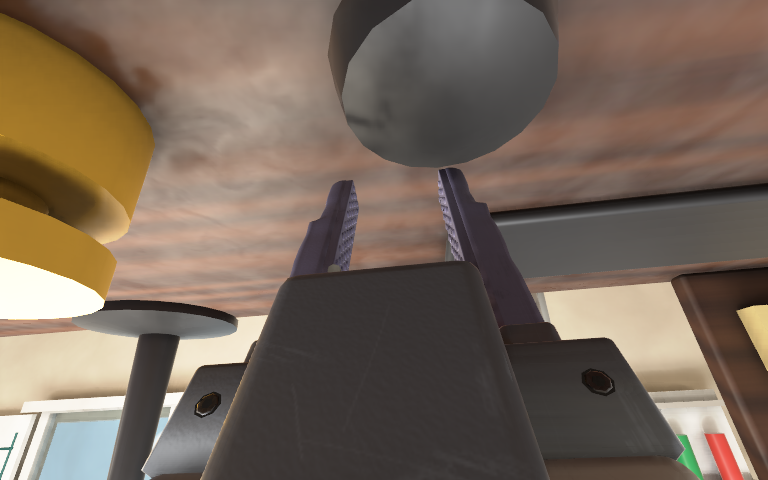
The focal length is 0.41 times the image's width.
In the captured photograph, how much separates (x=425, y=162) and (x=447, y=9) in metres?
0.06

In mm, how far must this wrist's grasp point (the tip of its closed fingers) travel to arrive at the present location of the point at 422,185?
53

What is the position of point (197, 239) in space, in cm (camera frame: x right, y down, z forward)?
(-15.0, 0.0, 26.8)

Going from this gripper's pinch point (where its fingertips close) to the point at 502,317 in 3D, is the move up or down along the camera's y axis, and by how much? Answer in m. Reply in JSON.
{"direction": "down", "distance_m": 0.044}

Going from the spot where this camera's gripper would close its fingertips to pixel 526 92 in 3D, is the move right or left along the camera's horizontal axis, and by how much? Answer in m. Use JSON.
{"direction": "right", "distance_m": 0.039}

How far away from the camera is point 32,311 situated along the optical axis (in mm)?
145

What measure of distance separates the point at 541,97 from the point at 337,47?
6.9 cm

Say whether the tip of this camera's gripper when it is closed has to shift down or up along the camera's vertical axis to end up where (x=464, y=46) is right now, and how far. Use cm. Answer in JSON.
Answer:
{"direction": "up", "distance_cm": 2.7}

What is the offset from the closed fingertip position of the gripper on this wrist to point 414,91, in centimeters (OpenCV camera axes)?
(0.3, -2.0, -6.5)

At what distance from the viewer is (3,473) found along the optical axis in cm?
163.1

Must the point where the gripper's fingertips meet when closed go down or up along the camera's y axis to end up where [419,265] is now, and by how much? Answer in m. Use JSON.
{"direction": "down", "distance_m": 0.029}

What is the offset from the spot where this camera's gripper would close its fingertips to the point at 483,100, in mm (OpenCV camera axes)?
(25, -19, -60)

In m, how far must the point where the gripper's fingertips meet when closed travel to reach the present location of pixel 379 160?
0.03

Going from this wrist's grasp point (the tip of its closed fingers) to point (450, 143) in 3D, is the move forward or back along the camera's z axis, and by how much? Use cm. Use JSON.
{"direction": "back", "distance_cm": 4.3}

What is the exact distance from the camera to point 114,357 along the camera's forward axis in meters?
1.89

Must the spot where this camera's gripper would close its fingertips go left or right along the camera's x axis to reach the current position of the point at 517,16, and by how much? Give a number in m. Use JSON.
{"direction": "right", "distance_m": 0.028}

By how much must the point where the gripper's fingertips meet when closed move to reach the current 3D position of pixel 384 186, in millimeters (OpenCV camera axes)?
(-6, -9, 48)

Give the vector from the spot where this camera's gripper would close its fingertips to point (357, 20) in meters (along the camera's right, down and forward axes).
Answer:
(-0.014, -0.037, -0.072)

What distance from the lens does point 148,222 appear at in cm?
24.0

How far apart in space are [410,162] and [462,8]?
0.06 m
